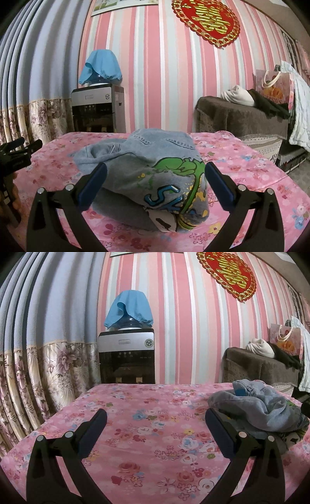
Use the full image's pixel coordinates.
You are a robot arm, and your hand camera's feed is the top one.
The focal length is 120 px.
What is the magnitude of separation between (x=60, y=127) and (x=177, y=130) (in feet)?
3.288

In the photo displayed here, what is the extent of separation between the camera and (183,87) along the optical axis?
981mm

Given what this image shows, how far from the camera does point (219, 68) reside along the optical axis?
2.989ft

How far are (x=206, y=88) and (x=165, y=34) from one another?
647mm

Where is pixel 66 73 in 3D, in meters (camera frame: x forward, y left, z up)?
(0.805, 0.832, 0.502)

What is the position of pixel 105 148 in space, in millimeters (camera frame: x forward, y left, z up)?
(187, 85, -36)

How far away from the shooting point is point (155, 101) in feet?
3.364

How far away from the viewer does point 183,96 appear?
1000 millimetres

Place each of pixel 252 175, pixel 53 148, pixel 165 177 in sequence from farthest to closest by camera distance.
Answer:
pixel 53 148
pixel 252 175
pixel 165 177

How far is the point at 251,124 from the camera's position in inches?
21.38

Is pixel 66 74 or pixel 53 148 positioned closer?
pixel 53 148

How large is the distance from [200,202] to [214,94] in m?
1.073

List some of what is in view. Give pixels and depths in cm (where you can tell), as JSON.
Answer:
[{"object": "grey sweatshirt", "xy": [126, 170], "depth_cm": 14.2}, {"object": "flowered paper bag", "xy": [273, 87]}, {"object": "brown covered seat", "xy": [241, 116], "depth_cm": 54.4}]

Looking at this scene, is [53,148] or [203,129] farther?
[203,129]

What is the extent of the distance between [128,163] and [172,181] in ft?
0.213

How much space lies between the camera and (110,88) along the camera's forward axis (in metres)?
0.696

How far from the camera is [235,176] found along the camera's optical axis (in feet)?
0.738

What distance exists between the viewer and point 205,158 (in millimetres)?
343
